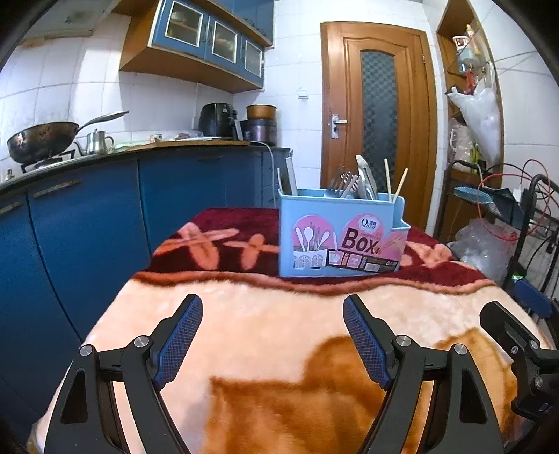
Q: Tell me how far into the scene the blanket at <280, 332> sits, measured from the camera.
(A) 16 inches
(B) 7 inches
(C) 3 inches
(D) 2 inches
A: B
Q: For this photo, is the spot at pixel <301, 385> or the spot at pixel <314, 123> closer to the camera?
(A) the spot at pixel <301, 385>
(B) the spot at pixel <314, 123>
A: A
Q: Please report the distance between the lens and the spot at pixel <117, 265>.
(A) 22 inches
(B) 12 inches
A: A
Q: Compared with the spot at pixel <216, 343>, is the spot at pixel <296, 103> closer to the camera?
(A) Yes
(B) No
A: B
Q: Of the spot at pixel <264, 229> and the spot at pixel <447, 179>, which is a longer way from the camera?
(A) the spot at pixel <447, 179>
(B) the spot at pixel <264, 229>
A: A
